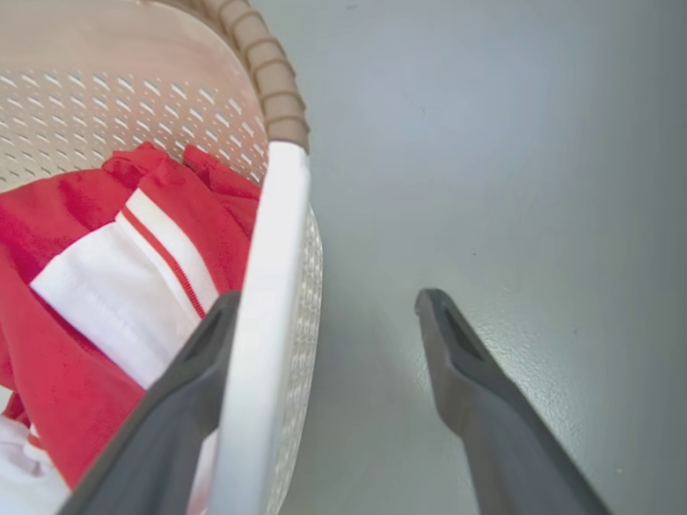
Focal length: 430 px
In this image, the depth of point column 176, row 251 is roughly 7 in.
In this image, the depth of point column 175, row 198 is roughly 8 in.
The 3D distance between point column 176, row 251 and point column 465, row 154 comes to 6 in.
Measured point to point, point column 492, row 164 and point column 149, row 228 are 7 in apart.
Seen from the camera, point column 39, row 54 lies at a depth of 7 in.
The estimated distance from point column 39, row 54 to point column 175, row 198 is 3 in.
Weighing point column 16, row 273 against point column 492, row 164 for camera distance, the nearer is point column 16, row 273.
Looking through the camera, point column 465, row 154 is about 9 in away.
